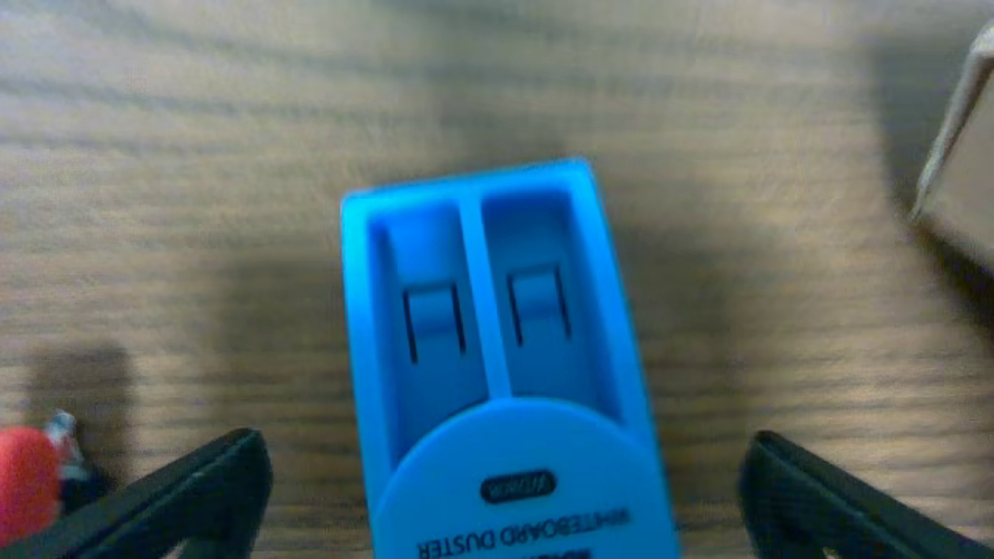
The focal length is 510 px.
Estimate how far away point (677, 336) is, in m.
0.119
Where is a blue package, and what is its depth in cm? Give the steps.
Position in the image: (513, 466)
Edges: (356, 396), (638, 356)
Size in pixels = √((638 - 356)² + (396 - 356)²) = 285 px
Physical size ≈ 5.1 cm
Depth = focal length · physical size / size in pixels = 510 · 5.1 / 285 = 9.1 cm
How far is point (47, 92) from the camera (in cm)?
12.8
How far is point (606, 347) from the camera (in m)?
0.092
